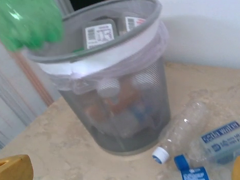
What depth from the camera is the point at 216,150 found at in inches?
13.76

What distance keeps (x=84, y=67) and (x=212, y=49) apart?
0.471 meters

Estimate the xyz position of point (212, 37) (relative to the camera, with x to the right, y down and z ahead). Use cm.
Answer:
(27.7, -15.7, 58.7)

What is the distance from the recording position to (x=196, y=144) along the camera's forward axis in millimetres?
375

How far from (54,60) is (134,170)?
284 millimetres

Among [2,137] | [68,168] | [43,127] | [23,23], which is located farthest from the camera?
[2,137]

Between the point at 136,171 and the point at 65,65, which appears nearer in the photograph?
the point at 65,65

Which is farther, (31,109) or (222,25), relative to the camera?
(31,109)

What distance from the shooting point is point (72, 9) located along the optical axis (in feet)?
2.603

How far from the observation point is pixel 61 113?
68.1 centimetres

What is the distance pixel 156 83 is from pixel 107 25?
14.8 cm

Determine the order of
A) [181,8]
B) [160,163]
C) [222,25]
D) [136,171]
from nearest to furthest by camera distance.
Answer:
1. [160,163]
2. [136,171]
3. [222,25]
4. [181,8]

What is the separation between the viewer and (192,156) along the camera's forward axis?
36.8cm

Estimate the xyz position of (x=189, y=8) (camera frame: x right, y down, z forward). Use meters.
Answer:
(0.204, -0.240, 0.577)

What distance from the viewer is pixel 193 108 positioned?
17.19 inches

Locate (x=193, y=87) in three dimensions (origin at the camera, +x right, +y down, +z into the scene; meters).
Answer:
(0.217, -0.009, 0.579)

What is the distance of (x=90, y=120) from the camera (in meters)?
0.403

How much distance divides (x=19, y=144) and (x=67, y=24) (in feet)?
1.298

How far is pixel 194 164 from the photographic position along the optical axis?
0.359 metres

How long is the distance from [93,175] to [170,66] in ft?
1.433

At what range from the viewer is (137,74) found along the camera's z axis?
1.097 feet

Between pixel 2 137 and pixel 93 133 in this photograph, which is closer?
pixel 93 133

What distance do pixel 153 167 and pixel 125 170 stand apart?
0.205ft
